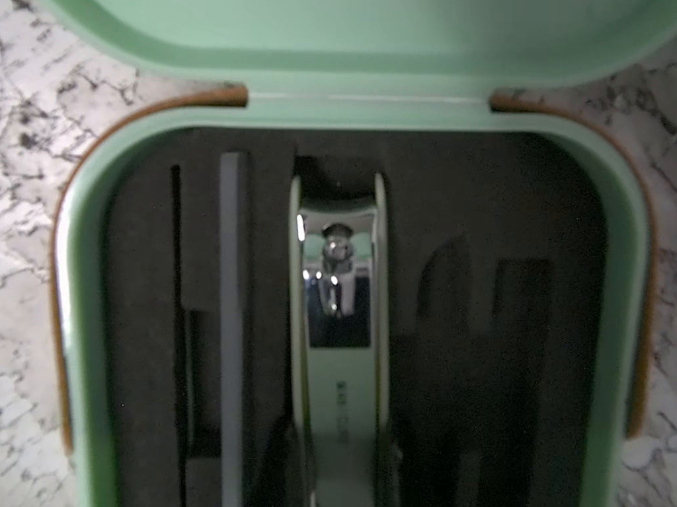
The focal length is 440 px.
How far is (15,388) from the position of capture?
0.104 meters

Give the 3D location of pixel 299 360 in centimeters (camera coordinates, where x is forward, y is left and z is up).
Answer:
(8.6, 0.7, -1.8)

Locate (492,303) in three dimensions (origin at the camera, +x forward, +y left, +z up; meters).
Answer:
(0.092, -0.031, -0.009)

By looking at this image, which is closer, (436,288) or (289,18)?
(289,18)

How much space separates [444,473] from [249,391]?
0.150 ft

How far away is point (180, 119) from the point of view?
75 mm

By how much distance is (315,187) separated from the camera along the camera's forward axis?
8.3 centimetres

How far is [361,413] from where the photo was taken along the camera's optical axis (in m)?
0.088

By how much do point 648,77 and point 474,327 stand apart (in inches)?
2.55

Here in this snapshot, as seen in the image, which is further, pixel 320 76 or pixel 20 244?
pixel 20 244

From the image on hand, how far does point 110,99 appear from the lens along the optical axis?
89 mm

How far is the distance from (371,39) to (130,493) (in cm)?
9.9

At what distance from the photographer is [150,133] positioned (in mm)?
77

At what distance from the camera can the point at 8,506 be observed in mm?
111

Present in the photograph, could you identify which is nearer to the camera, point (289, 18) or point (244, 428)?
point (289, 18)

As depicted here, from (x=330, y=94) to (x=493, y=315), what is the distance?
0.175 feet

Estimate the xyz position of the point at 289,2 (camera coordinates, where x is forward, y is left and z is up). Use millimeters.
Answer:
(62, 7, 35)

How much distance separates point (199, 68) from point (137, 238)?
37mm

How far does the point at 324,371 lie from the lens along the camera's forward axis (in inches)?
3.38

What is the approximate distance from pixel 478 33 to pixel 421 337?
56 millimetres

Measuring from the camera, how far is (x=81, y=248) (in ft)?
0.276
